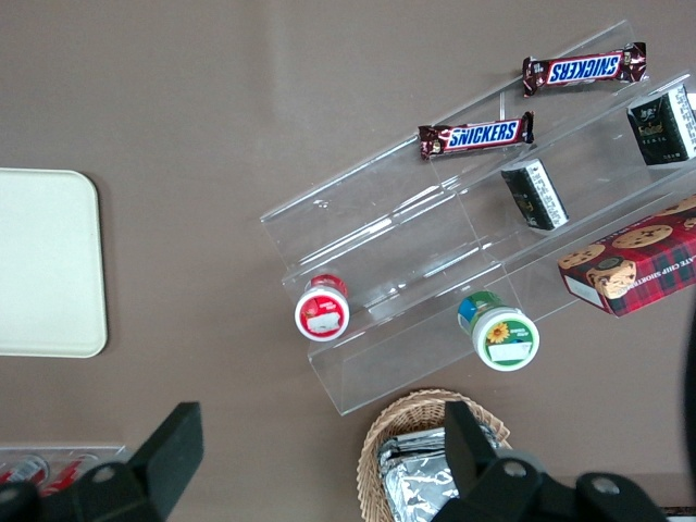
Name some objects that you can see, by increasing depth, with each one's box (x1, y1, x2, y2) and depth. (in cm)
white jar green lid: [458, 291, 539, 371], 35.6 cm
white jar red label: [295, 276, 349, 341], 40.8 cm
Snickers candy bar: [501, 159, 569, 231], 43.7 cm
Snickers candy bar: [419, 112, 534, 160], 50.8 cm
silver foil package: [376, 423, 500, 522], 52.6 cm
clear plastic bin: [262, 77, 696, 414], 56.7 cm
wicker basket: [358, 389, 510, 522], 60.1 cm

